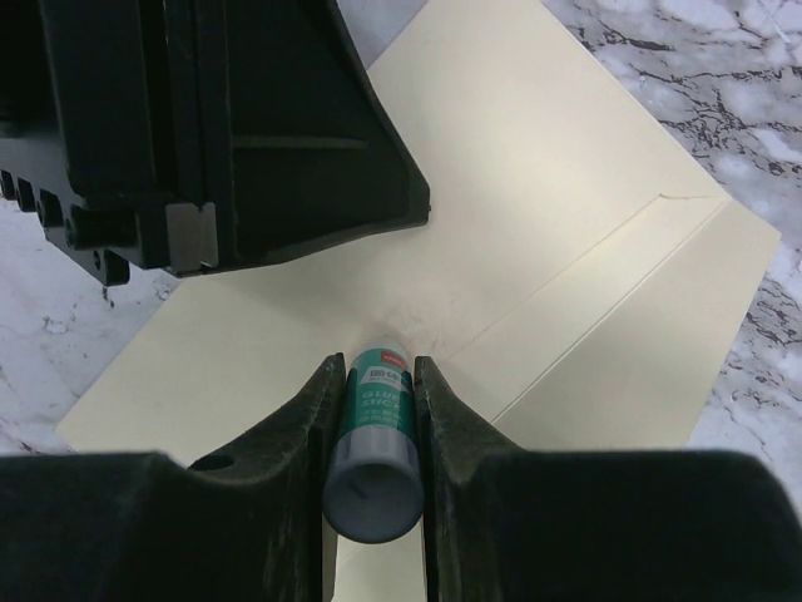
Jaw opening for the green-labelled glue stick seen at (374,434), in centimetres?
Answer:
1.7 cm
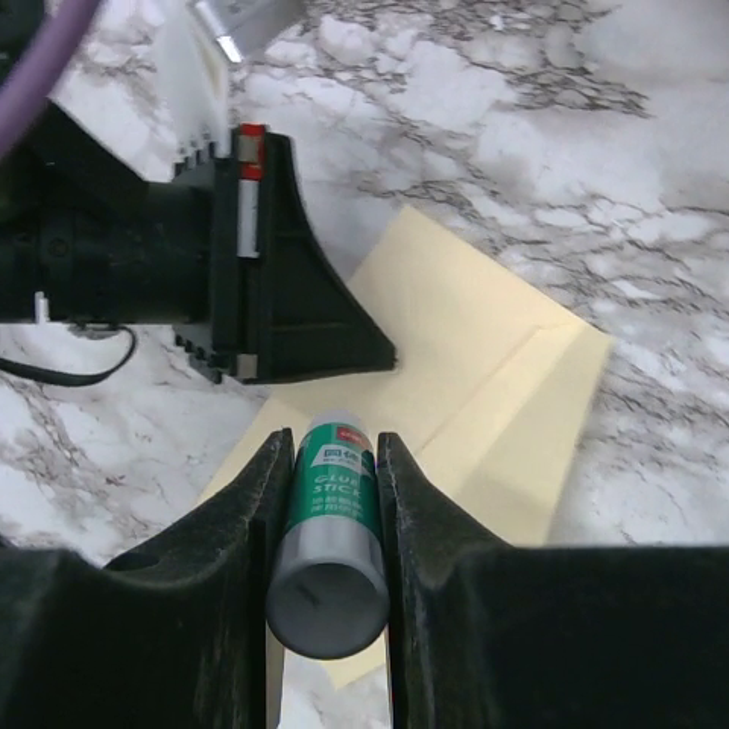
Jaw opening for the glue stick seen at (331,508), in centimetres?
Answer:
1.8 cm
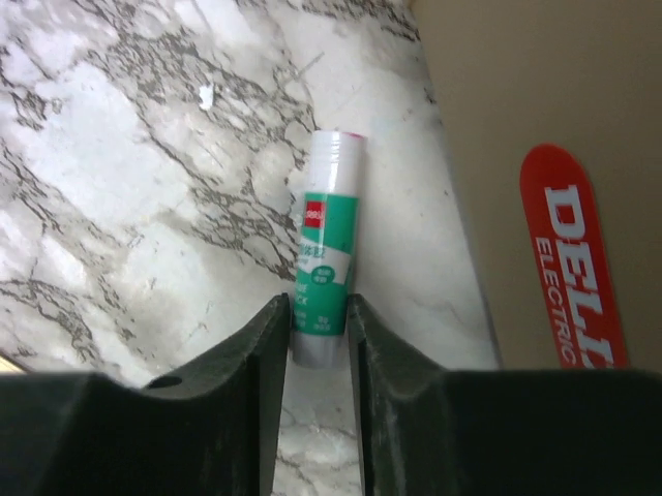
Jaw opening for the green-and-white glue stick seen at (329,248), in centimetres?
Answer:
1.9 cm
